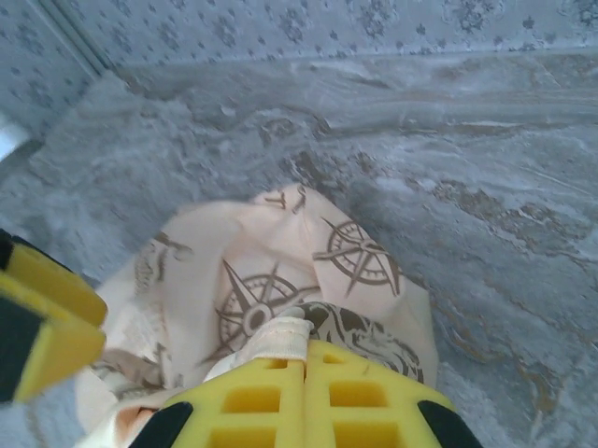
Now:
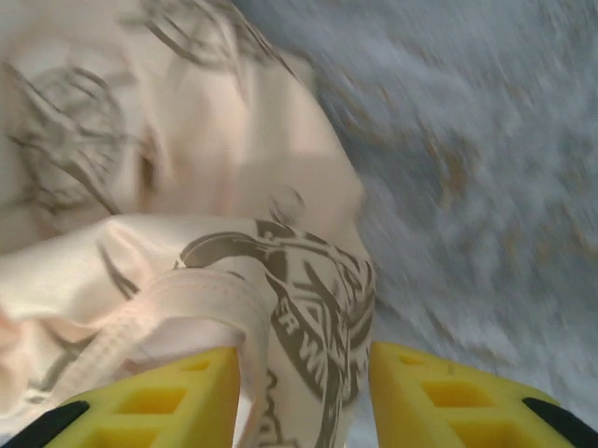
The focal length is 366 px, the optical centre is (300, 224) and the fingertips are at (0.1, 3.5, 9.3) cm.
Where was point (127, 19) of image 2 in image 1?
[319, 256]
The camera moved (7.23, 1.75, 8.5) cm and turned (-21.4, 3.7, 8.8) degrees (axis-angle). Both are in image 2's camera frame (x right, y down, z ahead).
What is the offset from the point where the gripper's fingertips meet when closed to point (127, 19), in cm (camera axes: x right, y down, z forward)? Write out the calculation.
Same point in image 1: (319, 256)
Lens distortion: small
With the camera's turn undone = (319, 256) rotated by (21.4, -3.7, -8.8) degrees = (289, 115)
Shift in x = 289 - 127 = 162 px
Pixels from centre = 289 - 300 = -11 px
Depth = (focal length × move right - pixels from centre × move ahead) / shift = (366 × 7.23 - (-11) × 8.5) / 162 = (2646.18 - (-93.5)) / 162 = 2739.68 / 162 = 16.9 cm
Right of the camera ≈ -8.1 cm
Down from the camera ≈ -9.6 cm
From the fingertips = (right, down, depth) - fingertips = (-8.1, -9.6, 16.9) - (0.1, 3.5, 9.3) = (-8.2, -13.1, 7.6) cm
Is that point where the fingertips would close? no
